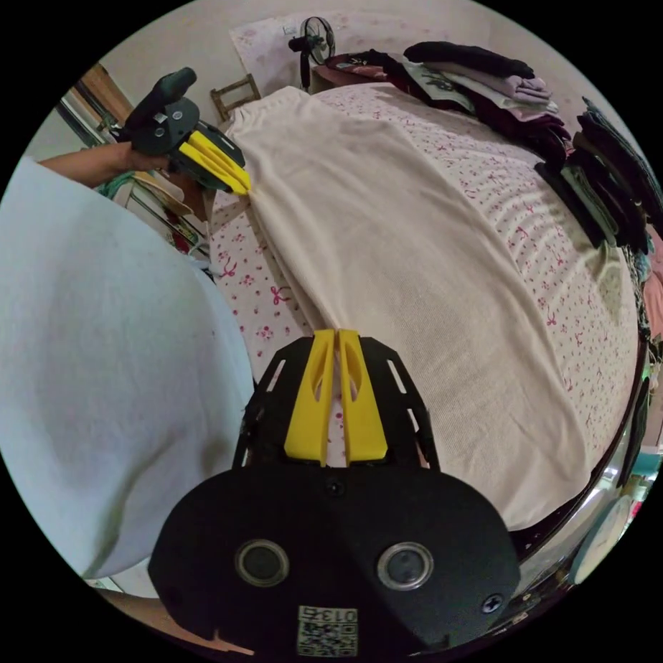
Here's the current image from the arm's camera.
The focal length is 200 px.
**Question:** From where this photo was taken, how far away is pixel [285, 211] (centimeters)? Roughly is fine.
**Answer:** Approximately 22 centimeters.

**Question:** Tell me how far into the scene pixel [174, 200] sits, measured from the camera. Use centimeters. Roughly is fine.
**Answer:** Close to 48 centimeters.

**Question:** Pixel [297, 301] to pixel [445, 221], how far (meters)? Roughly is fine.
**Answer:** 0.20 meters

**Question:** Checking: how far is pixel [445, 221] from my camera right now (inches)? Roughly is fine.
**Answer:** It's about 8 inches away.

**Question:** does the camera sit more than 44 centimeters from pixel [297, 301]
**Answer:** no

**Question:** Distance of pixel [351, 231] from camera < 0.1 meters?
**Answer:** no

